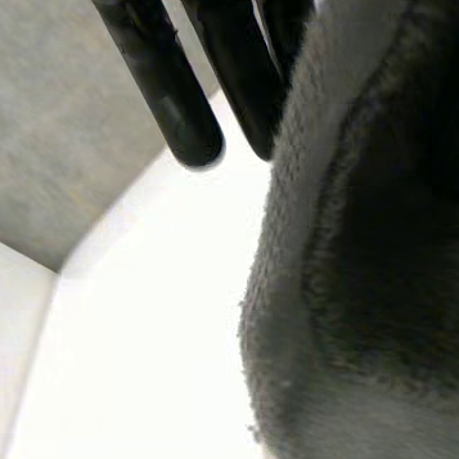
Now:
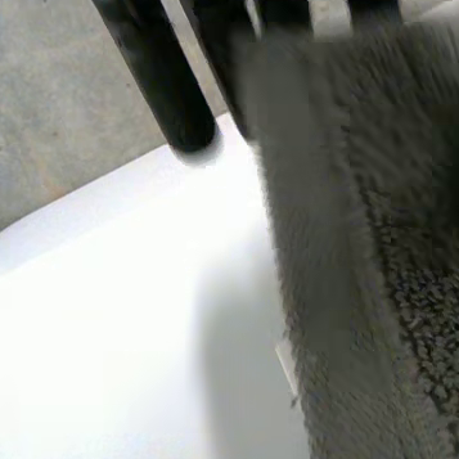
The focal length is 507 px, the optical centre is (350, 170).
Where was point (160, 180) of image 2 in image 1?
[168, 180]
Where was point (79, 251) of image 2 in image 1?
[130, 247]
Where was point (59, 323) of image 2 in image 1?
[136, 291]
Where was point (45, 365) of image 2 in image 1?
[137, 314]
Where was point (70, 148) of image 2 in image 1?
[94, 180]
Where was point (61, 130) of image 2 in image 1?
[82, 169]
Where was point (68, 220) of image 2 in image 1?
[114, 231]
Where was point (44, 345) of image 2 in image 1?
[132, 305]
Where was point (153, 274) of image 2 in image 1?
[183, 241]
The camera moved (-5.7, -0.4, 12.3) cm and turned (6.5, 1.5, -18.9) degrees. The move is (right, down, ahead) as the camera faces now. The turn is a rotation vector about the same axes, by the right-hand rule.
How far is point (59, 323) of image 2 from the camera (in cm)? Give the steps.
Same point in image 1: (136, 291)
Lens distortion: small
Without the rotation = (136, 291) rotated by (-6.5, -1.5, 18.9) degrees = (76, 272)
Shift in y = 272 - 323 = -51 px
Pixels from centre = 272 - 170 = 102 px
Depth = (focal length · move down - pixels from centre · move ahead) / shift = (507 · (-0.4) - 102 · 12.3) / (-51) = (-202.8 - 1254.6) / (-51) = -1457.4 / (-51) = 28.6 cm
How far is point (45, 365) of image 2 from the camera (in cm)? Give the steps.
Same point in image 1: (137, 314)
Lens distortion: small
Without the rotation = (137, 314) rotated by (-6.5, -1.5, 18.9) degrees = (68, 296)
Shift in y = 296 - 365 = -69 px
Pixels from centre = 296 - 170 = 126 px
Depth = (focal length · move down - pixels from centre · move ahead) / shift = (507 · (-0.4) - 126 · 12.3) / (-69) = (-202.8 - 1549.8) / (-69) = -1752.6 / (-69) = 25.4 cm
